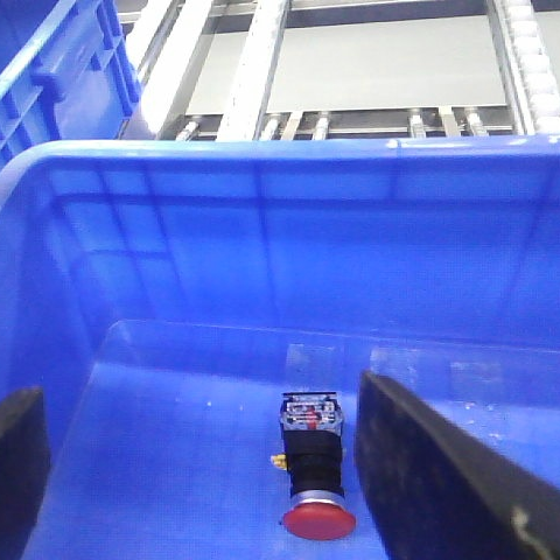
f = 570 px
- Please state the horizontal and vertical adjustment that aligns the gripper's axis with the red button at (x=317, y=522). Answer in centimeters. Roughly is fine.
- right: 6 centimeters and down: 16 centimeters
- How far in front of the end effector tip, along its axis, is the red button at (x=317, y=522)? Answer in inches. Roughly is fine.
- 5 inches
